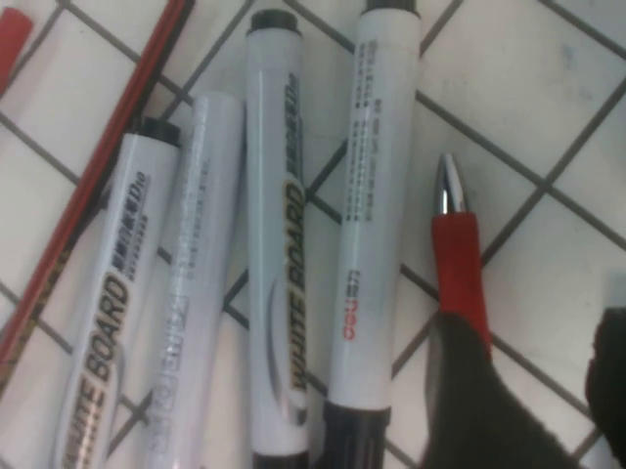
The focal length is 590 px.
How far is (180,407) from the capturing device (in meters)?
0.153

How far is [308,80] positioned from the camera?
0.165 metres

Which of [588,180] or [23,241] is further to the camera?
[23,241]

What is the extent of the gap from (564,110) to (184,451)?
13.2cm

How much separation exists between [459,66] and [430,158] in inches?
1.00

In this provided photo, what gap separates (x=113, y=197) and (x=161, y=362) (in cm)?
4.5

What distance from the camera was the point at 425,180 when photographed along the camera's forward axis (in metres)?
0.158

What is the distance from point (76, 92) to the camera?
17.8 centimetres

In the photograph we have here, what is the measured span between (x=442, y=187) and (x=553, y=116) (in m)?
0.034

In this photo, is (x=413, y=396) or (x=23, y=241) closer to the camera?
(x=413, y=396)

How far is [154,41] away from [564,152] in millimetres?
116

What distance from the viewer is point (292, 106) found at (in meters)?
0.152

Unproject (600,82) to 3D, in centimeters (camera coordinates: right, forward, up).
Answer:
(7.5, 15.2, 4.1)

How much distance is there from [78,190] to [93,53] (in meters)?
0.042

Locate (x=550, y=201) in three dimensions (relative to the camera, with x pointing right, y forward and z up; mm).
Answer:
(63, 153, 10)

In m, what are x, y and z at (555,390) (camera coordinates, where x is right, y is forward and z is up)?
(0.063, 0.150, -0.038)

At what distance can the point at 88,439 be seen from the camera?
15.6cm

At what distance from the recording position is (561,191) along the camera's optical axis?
0.152 meters

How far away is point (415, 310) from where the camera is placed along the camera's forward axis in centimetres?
15.7

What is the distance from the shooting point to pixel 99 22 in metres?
0.178
